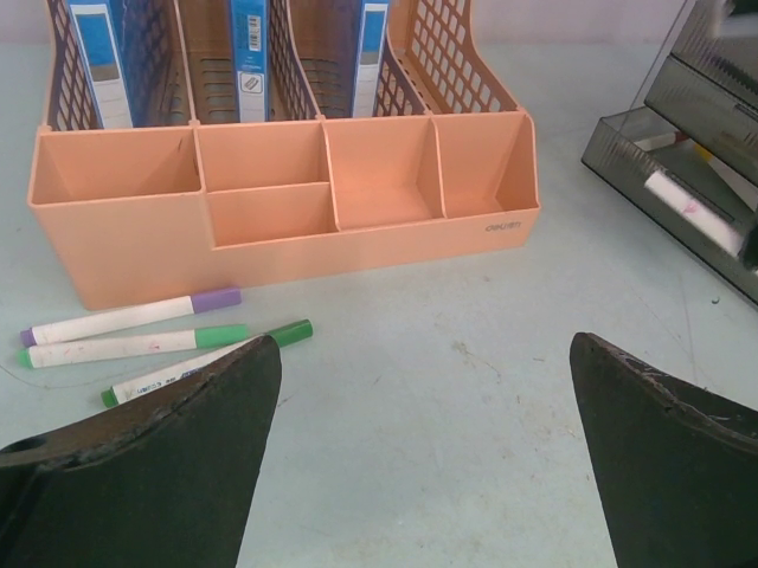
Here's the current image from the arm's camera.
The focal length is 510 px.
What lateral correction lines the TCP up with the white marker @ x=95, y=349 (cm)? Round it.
left 19 centimetres
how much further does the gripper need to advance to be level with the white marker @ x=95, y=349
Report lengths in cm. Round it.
8 centimetres
